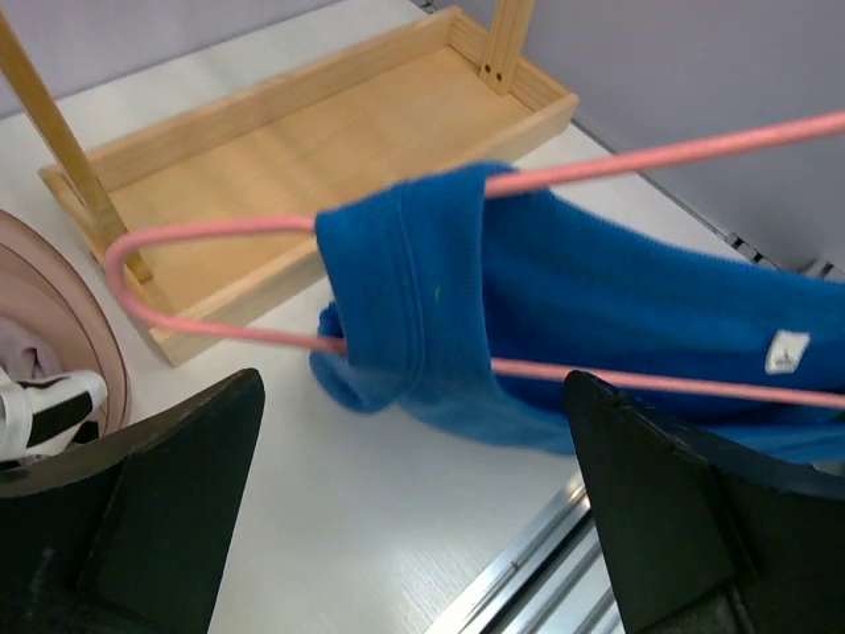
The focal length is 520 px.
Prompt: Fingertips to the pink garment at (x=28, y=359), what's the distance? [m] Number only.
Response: 0.387

